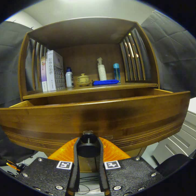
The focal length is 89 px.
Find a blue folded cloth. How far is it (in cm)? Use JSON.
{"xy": [105, 82], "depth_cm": 44.5}
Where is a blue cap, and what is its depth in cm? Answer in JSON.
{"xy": [69, 69], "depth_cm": 47.3}
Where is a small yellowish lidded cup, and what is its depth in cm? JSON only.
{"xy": [82, 79], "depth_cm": 48.8}
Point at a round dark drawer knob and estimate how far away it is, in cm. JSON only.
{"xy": [88, 147], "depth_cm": 10.8}
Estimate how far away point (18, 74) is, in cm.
26.1
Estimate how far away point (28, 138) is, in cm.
16.2
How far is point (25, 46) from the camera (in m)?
0.248
